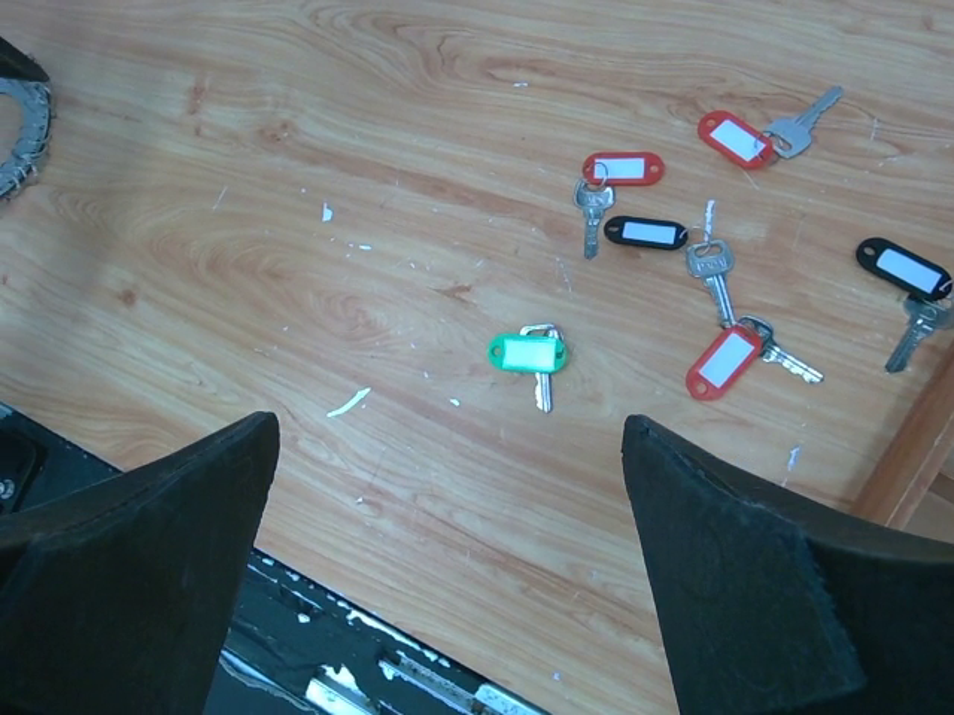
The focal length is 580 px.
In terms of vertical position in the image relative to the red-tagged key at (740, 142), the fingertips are further down.
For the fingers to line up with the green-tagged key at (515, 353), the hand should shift 32 millimeters right.
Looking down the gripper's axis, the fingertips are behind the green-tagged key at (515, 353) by 145 millimeters.
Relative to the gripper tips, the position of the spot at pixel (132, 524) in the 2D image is lower.
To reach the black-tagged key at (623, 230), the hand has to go right.
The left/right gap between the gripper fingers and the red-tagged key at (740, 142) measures 165 millimeters right.
